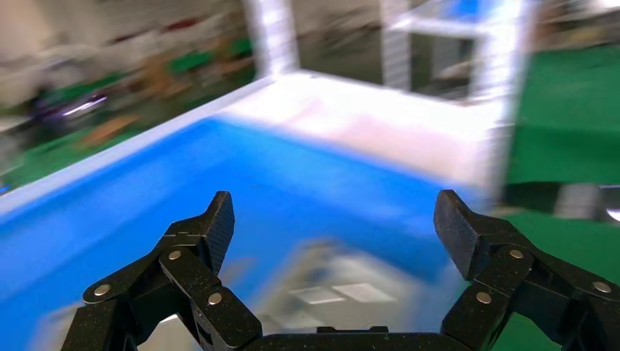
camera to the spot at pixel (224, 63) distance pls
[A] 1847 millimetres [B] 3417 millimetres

[B]

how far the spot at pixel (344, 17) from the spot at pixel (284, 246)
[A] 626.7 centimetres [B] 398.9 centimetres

[B]

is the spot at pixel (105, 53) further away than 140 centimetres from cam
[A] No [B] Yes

[B]

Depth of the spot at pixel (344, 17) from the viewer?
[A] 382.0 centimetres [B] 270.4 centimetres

[A]

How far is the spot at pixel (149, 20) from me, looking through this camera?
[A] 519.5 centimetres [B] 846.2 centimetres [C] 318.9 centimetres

[C]

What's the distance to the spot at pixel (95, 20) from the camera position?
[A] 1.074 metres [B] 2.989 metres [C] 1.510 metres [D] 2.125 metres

[B]

